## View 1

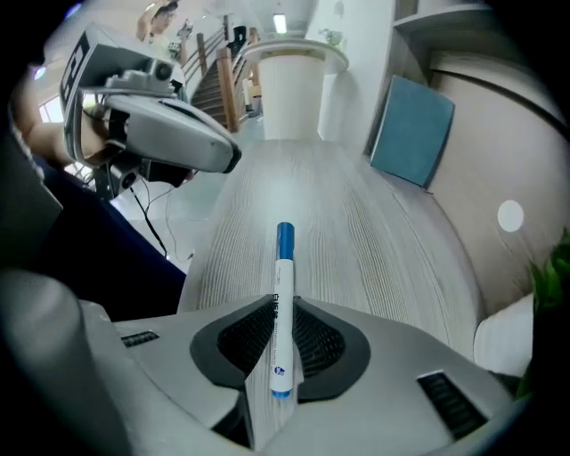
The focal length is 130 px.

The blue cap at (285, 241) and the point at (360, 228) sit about 111 mm from each other.
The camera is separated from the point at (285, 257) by 118 mm.
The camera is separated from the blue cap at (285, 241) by 125 mm.
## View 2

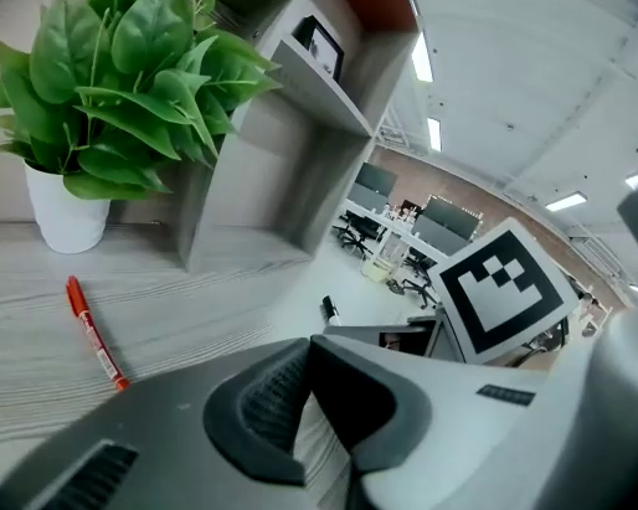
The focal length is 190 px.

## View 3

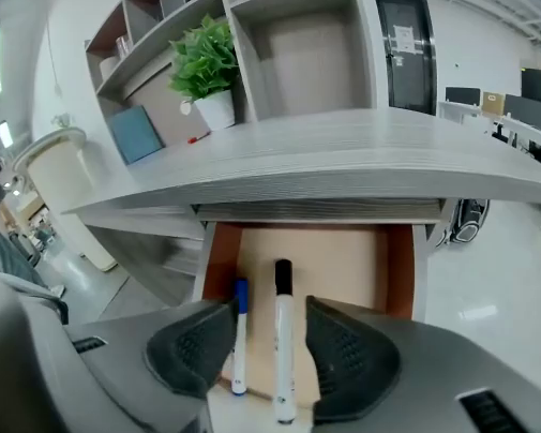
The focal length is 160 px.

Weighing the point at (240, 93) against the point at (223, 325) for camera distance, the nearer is the point at (223, 325).
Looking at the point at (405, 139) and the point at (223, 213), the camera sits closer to the point at (405, 139).
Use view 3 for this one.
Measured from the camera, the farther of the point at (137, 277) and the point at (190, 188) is the point at (137, 277).
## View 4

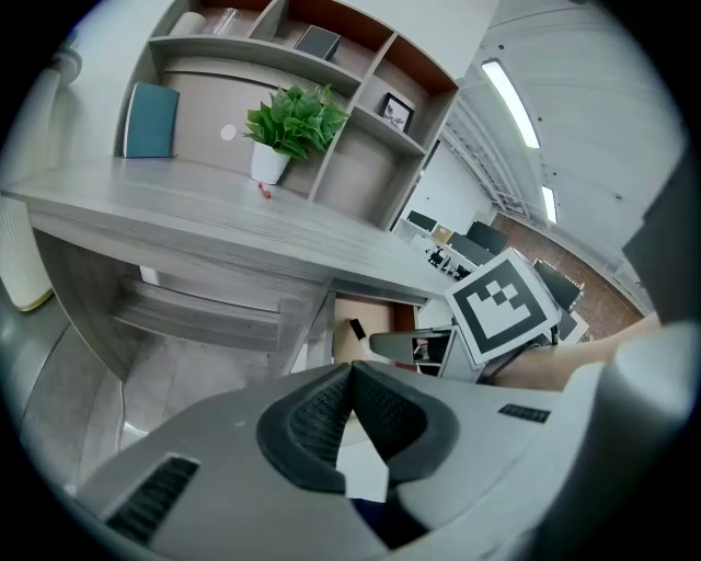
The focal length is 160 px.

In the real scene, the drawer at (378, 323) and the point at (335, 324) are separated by 97 mm, point to point.
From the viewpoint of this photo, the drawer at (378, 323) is 324 mm away.
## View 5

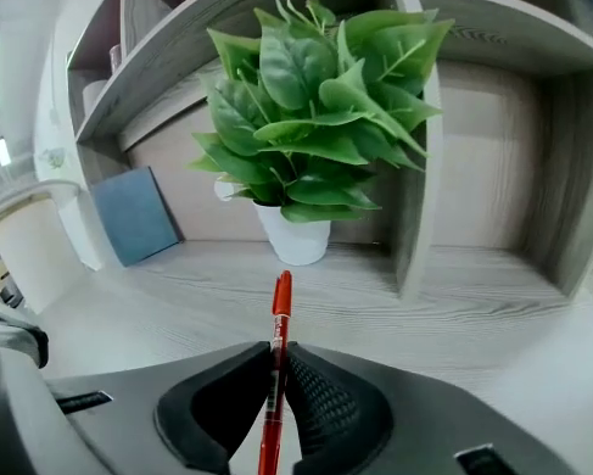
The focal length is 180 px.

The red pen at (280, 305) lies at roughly 130 mm from the camera.
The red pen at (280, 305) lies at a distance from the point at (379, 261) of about 170 mm.
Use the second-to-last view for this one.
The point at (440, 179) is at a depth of 3116 mm.
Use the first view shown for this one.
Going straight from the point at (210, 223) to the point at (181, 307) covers 115 mm.
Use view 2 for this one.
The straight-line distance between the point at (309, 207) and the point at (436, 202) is 2158 mm.
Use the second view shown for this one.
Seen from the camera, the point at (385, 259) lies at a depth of 2457 mm.
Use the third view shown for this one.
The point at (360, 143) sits 70 mm from the camera.
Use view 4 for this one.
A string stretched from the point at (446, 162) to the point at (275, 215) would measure 4286 mm.
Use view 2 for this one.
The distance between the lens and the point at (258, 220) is 394 mm.
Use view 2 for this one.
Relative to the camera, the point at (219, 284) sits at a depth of 205 mm.
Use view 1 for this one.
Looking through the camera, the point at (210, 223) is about 179 mm away.
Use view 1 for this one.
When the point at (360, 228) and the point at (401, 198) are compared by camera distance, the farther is the point at (401, 198).
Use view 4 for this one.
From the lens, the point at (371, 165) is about 496 mm away.
